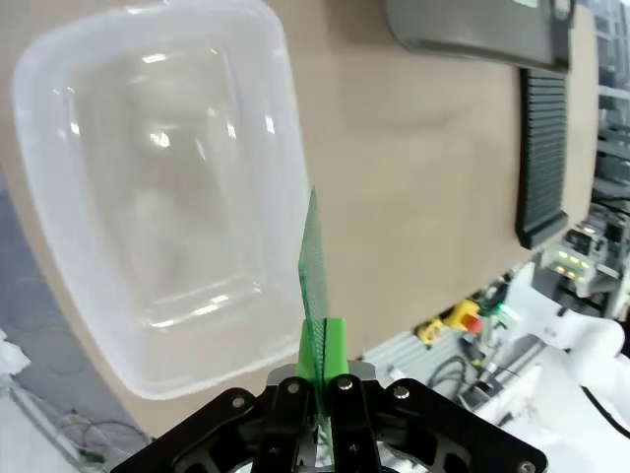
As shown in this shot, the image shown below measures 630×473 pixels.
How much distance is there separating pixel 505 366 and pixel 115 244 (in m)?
1.37

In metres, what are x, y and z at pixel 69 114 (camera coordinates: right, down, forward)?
(-0.234, -0.120, 0.266)

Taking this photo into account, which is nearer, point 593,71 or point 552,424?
point 593,71

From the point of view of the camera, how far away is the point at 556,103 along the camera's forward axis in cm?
56.3

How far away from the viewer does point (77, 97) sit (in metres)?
0.26

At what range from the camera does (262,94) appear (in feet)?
0.98

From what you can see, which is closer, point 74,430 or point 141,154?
point 141,154

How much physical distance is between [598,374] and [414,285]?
2.031 ft

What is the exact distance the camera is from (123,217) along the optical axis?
0.33 m

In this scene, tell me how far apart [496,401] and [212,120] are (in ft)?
4.22

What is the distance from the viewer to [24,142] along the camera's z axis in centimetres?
19.5

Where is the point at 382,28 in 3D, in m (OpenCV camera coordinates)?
(0.082, -0.263, 0.379)

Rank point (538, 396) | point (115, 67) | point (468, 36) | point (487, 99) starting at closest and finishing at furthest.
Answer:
1. point (115, 67)
2. point (468, 36)
3. point (487, 99)
4. point (538, 396)

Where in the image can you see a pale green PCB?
[315, 261]

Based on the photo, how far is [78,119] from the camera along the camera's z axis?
273 mm

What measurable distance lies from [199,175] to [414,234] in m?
0.33

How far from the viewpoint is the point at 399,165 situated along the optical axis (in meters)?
0.46

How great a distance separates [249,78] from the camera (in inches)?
12.62
